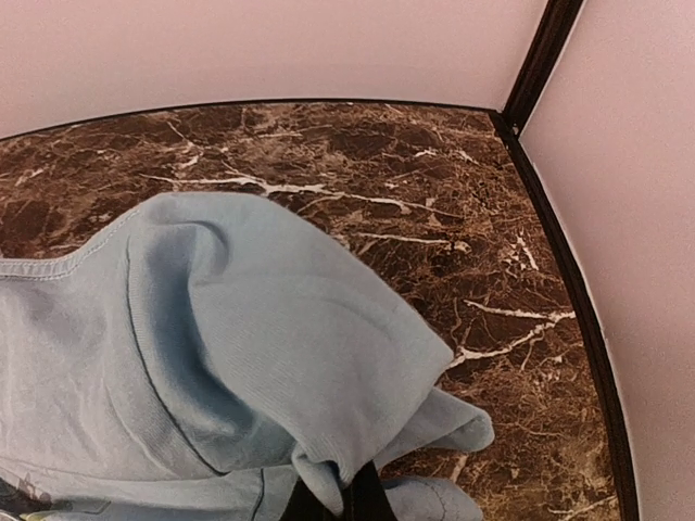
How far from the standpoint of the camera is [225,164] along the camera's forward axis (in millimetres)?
363

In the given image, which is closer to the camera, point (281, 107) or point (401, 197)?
point (401, 197)

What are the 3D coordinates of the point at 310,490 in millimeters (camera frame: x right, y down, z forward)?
(-6, 47, 66)

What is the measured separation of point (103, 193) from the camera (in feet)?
1.101

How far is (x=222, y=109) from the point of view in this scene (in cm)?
41.4

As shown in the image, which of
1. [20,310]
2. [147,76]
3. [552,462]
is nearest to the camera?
[20,310]

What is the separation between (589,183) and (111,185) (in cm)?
53.5

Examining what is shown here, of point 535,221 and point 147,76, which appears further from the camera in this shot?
point 147,76

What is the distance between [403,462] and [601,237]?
1.041 ft

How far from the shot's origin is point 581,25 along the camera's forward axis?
32.4 centimetres

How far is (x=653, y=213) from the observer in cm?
26.5

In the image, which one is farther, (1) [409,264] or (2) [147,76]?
(2) [147,76]

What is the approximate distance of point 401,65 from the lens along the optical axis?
1.392ft

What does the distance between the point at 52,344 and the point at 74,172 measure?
27.9cm

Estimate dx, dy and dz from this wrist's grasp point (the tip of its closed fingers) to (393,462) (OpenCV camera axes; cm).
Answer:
(3.9, 8.8, 13.7)

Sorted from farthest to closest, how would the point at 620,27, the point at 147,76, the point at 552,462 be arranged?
the point at 147,76 > the point at 620,27 > the point at 552,462

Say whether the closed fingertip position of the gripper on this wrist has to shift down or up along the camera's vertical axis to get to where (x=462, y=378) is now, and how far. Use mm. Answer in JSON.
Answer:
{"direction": "down", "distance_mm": 38}

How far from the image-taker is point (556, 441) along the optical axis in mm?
239

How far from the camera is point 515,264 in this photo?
0.323 m

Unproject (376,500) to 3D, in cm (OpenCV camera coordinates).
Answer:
(0.8, 4.7, 6.3)

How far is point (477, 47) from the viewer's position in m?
0.400

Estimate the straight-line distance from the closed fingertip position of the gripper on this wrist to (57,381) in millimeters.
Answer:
171

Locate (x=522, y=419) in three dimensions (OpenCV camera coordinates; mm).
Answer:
(145, 124, 249)

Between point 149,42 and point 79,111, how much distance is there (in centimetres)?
15.9

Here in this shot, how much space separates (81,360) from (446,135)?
420 millimetres

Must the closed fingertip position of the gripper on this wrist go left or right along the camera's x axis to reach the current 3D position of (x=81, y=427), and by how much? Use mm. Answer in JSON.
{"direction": "left", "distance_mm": 135}

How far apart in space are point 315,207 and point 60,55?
399 mm
